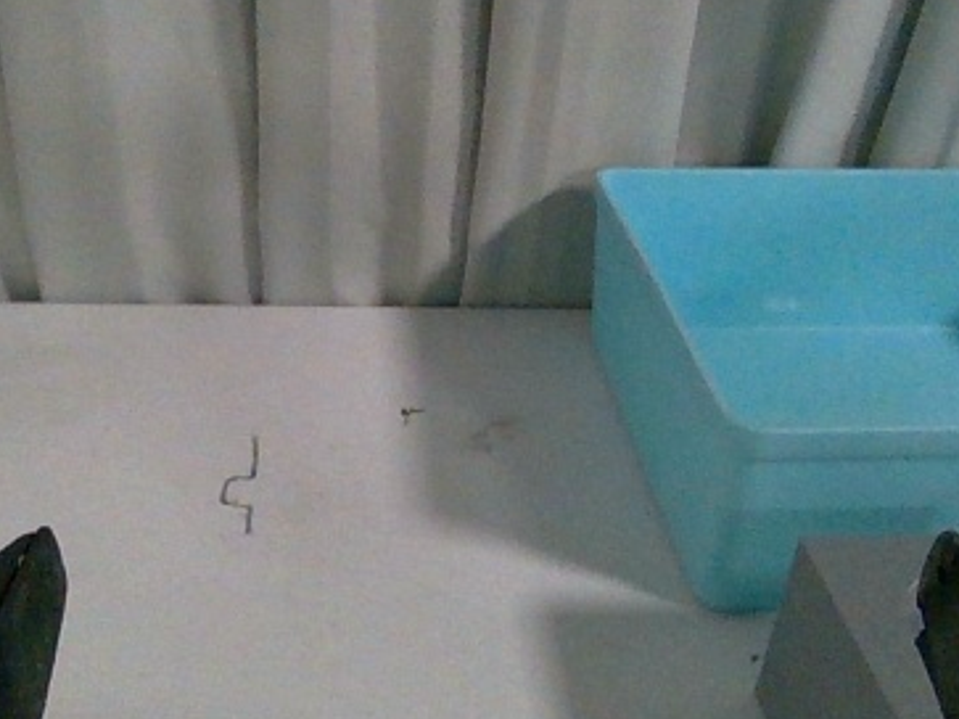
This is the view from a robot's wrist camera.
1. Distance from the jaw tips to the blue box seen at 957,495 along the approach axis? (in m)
0.232 m
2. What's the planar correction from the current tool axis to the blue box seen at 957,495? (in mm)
212 mm to the right; 185 mm down
